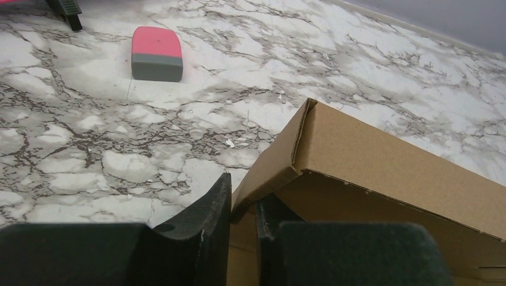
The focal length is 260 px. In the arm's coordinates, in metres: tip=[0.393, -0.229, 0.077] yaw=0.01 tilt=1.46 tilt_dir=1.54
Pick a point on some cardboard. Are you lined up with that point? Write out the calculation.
Cardboard: pixel (348, 175)
Going straight down, the gripper lands at: (242, 178)
Error right in the picture ≈ 0.015 m
Error up in the picture ≈ -0.029 m
Picture right, in the arm's axes = (cos(yaw), sin(yaw)) = (cos(0.01), sin(0.01)) = (1.000, 0.010)
Picture up, in the arm's axes = (-sin(yaw), cos(yaw)) = (-0.010, 1.000)
Move = error right * picture right + error up * picture up = 0.015 * (1.000, 0.010) + (-0.029) * (-0.010, 1.000) = (0.015, -0.029) m
New position = tip + move = (0.393, -0.229) + (0.015, -0.029) = (0.408, -0.258) m
Distance to move = sqrt(0.015^2 + (-0.029)^2) = 0.033 m
Lined up (within 0.02 m)? 0.033 >= 0.02, so no
